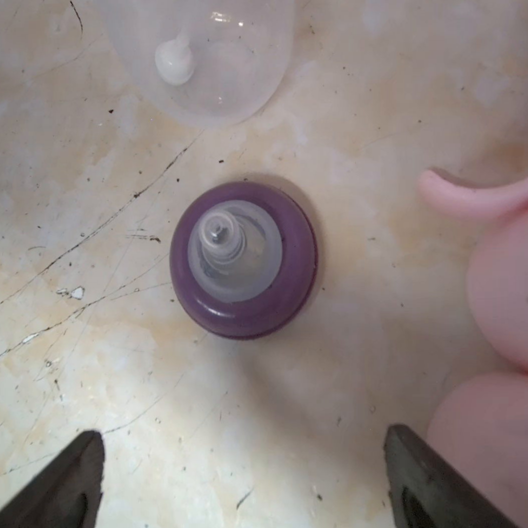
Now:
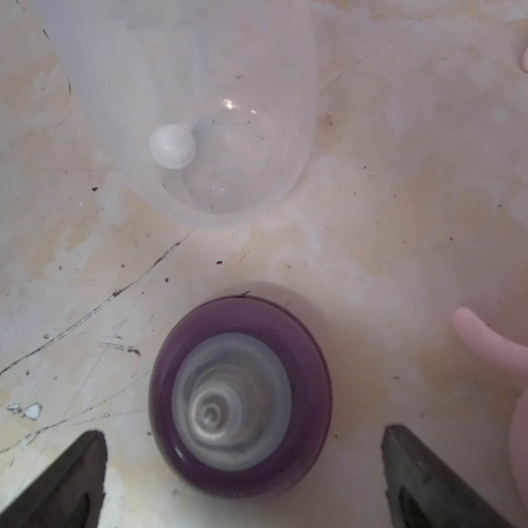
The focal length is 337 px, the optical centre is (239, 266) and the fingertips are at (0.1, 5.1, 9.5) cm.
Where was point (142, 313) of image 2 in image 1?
[159, 208]
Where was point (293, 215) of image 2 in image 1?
[282, 115]
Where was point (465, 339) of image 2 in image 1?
[428, 196]
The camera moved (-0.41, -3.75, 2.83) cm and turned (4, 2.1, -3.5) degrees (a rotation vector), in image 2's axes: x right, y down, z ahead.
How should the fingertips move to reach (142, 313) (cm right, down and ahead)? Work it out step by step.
Match in image 1: (159, 208)
Lens distortion: small, but non-square pixels can throw off triangulation
Depth by eye ≈ 14.6 cm
Right of the camera = (x − centre x) × depth ÷ focal length = (142 − 239) × 14.6 ÷ 337 = -4.2 cm
Down from the camera = (y − centre y) × depth ÷ focal length = (313 − 266) × 14.6 ÷ 337 = 2.0 cm
Offset = (right, down, depth) − fingertips = (-4.2, 2.0, 14.6) − (0.1, 5.1, 9.5) = (-4.3, -3.1, 5.1) cm
Between the fingers? no
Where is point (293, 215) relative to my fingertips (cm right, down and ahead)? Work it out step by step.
Match in image 1: (282, 115)
Lens distortion: small, but non-square pixels can throw off triangulation
Depth by eye ≈ 14.9 cm
Right of the camera ≈ 2.4 cm
Down from the camera ≈ -2.1 cm
Offset = (right, down, depth) − fingertips = (2.4, -2.1, 14.9) − (0.1, 5.1, 9.5) = (2.3, -7.2, 5.4) cm
Between the fingers? no
